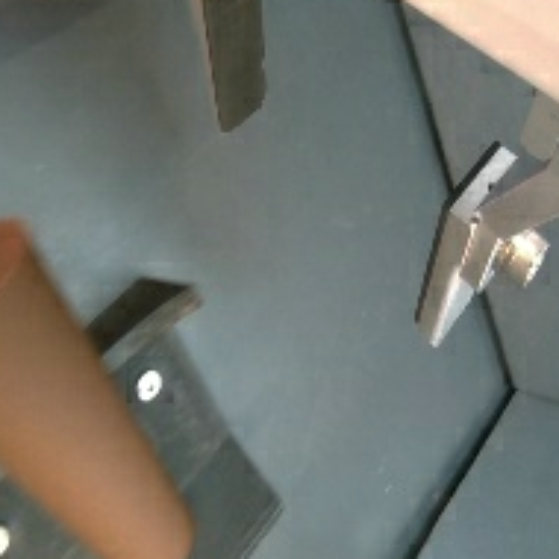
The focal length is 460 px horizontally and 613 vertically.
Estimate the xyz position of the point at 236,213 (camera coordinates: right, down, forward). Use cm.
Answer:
(-2.3, -2.7, 25.1)

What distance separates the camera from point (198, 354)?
0.796 feet

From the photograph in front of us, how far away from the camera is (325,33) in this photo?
0.906ft

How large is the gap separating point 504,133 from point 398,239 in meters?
0.090

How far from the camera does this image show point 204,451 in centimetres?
23.8

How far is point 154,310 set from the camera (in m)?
0.167

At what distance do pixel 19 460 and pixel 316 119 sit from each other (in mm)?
206

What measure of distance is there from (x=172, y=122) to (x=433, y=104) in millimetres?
179

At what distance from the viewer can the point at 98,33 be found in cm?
21.5

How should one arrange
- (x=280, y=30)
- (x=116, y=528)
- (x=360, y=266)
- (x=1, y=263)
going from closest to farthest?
(x=1, y=263) → (x=116, y=528) → (x=280, y=30) → (x=360, y=266)

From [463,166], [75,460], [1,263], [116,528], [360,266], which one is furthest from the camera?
[463,166]

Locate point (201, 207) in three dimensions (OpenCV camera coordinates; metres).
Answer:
(-0.040, -0.028, 0.241)

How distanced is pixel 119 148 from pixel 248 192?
6.8 cm

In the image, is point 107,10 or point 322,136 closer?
point 107,10

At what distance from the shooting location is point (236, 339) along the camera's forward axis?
25.3 centimetres

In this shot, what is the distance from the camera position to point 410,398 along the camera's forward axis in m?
0.320

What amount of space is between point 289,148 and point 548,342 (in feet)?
0.782

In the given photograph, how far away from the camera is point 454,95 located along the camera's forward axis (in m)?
0.304

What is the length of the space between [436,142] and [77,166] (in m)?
0.236

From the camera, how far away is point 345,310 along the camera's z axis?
0.949 ft

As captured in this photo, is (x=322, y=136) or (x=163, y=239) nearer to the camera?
(x=163, y=239)

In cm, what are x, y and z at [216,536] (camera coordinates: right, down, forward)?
(-3.0, 9.3, 22.1)
